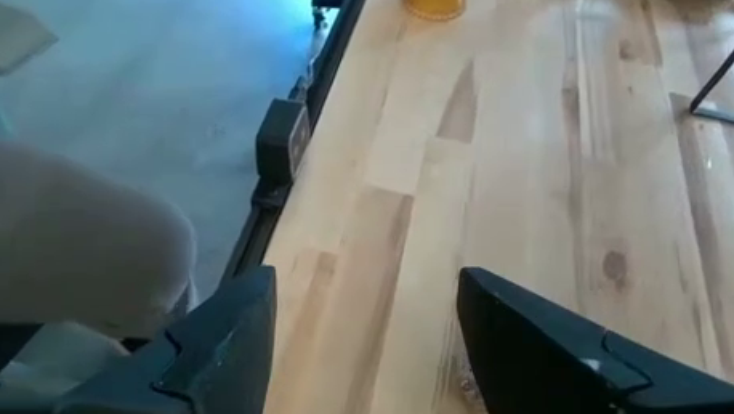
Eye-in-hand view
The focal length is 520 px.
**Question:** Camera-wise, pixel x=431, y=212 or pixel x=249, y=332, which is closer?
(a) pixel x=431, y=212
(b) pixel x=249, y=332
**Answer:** (b) pixel x=249, y=332

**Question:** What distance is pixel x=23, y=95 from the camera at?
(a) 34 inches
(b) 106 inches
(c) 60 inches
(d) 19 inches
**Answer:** (c) 60 inches

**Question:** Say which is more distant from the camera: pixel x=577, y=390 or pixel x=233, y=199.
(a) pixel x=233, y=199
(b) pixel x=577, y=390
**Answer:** (a) pixel x=233, y=199

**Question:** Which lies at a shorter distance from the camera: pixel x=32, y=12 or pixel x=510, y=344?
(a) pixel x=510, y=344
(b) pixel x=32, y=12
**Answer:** (a) pixel x=510, y=344

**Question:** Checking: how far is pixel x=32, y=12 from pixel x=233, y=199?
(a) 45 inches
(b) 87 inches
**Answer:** (a) 45 inches

